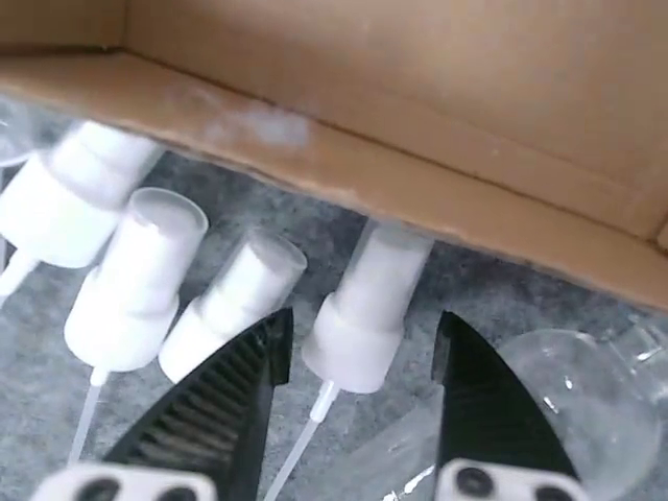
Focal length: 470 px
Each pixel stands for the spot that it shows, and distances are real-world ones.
Distance (the spot at pixel (652, 88), the spot at pixel (284, 263)): 97 millimeters
deeper of the spot at pixel (284, 263) and the spot at pixel (526, 410): the spot at pixel (284, 263)
closer: the spot at pixel (193, 464) or the spot at pixel (363, 348): the spot at pixel (193, 464)
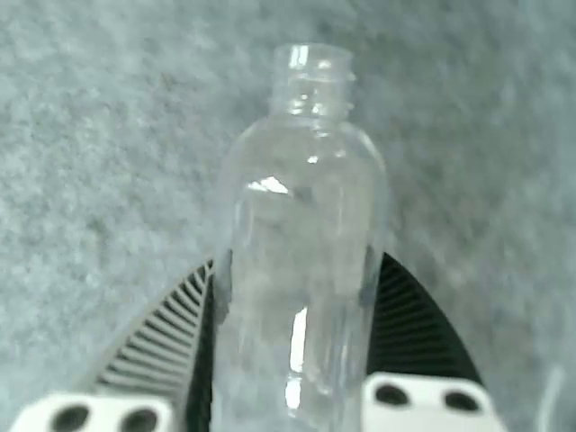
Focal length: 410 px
Distance (the spot at pixel (450, 293), the spot at pixel (409, 244)): 24 millimeters
closer: the spot at pixel (132, 378) or the spot at pixel (450, 293): the spot at pixel (132, 378)
